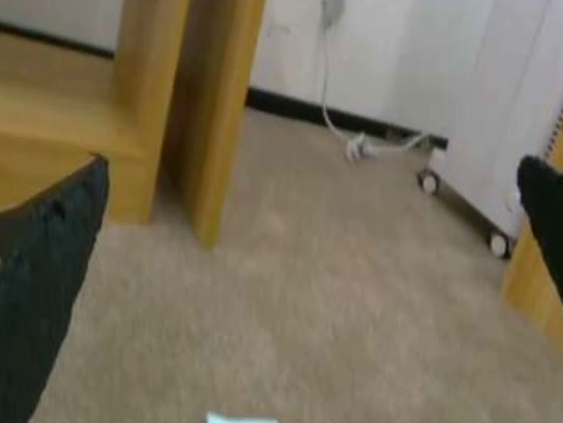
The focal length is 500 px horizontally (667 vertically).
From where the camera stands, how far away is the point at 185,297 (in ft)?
2.304

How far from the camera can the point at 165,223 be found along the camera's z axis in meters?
0.832

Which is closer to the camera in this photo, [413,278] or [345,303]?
[345,303]

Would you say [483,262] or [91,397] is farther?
[483,262]

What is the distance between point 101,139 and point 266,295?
1.011 feet

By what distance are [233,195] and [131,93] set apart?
0.804ft

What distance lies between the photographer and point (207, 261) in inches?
31.11

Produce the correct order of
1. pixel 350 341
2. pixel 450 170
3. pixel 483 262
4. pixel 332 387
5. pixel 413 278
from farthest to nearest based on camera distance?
1. pixel 450 170
2. pixel 483 262
3. pixel 413 278
4. pixel 350 341
5. pixel 332 387

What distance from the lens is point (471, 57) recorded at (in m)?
1.826

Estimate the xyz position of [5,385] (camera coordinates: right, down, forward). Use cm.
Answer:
(-4.3, 2.0, 7.9)

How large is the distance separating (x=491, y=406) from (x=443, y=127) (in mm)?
1265

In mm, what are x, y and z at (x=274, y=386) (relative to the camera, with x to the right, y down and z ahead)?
(-9, 161, 628)

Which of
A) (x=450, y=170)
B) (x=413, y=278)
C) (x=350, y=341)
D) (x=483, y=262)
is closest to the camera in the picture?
(x=350, y=341)

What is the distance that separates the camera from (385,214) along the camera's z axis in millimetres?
1221

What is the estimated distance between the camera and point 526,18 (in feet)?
3.956

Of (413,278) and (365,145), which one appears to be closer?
(413,278)

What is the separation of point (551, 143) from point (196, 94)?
81.2cm

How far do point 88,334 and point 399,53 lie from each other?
1.371 m

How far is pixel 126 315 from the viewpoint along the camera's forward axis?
632 millimetres

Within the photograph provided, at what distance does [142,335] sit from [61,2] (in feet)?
2.829

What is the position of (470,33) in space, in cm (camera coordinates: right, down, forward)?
(67.7, -47.8, 178.6)

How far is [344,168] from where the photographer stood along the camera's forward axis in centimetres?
138.2

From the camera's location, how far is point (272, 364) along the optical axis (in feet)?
2.158
